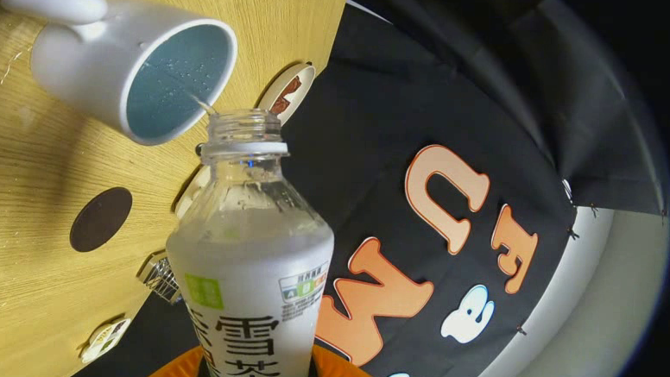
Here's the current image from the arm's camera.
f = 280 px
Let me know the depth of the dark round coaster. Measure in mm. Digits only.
278
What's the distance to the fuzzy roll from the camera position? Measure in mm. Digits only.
Fuzzy roll not found.
